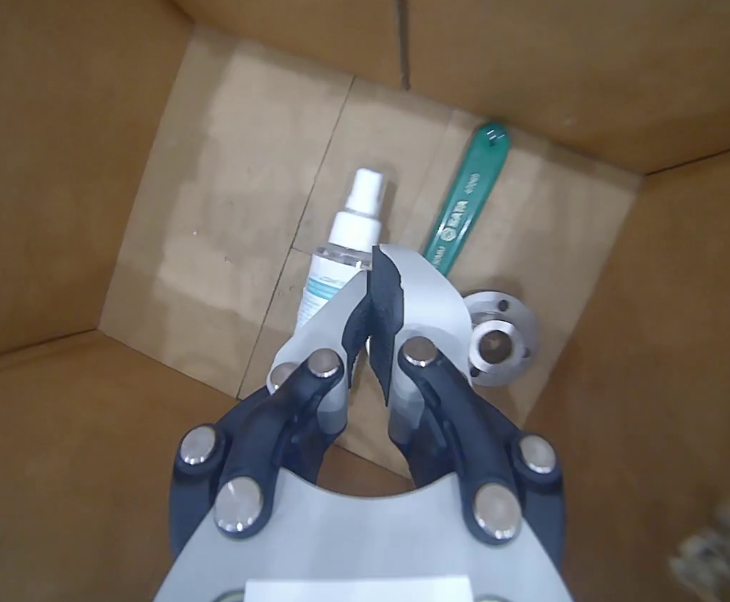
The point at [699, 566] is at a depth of 80 millimeters.
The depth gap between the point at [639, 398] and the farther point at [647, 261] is 23 millimeters.
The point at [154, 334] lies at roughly 239 millimeters from the camera.
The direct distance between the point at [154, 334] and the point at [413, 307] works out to 214 millimeters.
